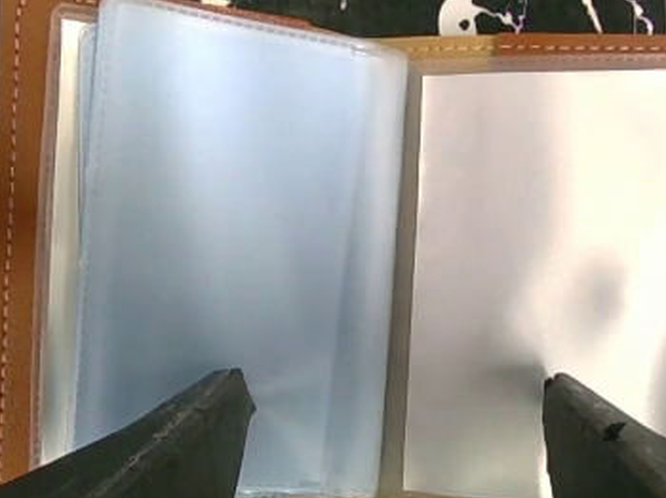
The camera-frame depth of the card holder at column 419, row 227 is 6.2 inches.
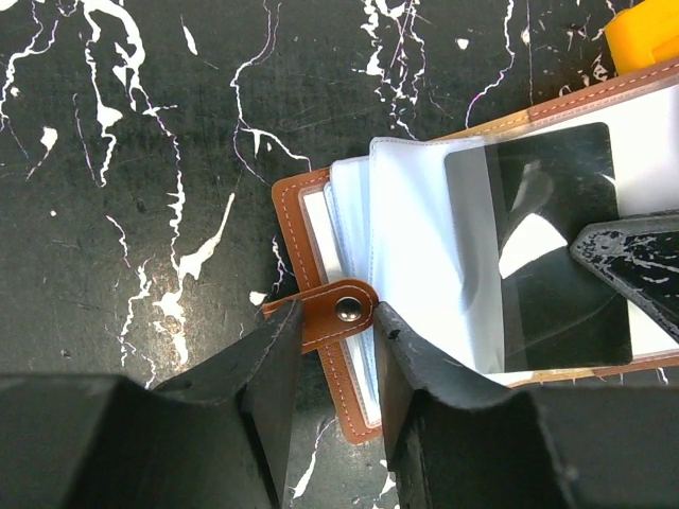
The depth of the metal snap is 5.7 inches.
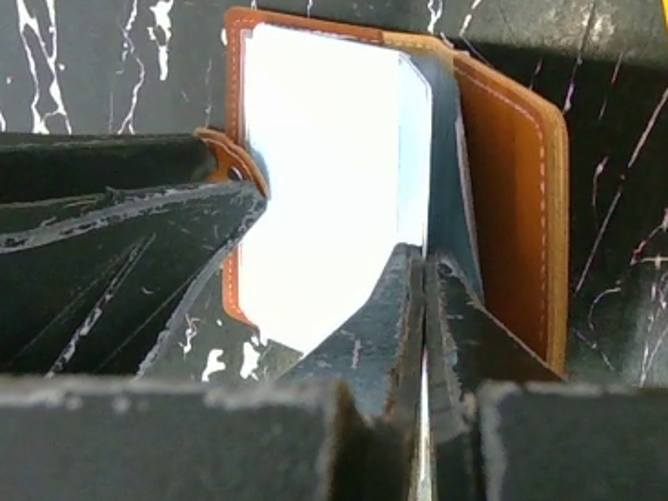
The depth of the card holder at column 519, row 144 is 6.3 inches.
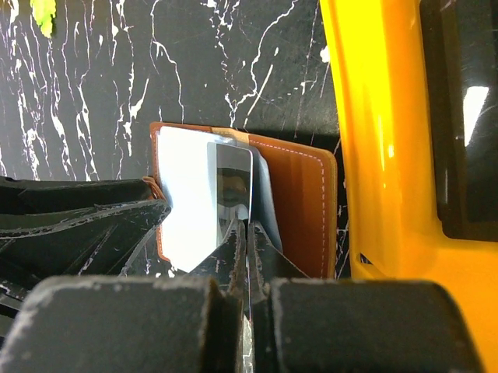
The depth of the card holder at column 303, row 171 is 5.4 inches.
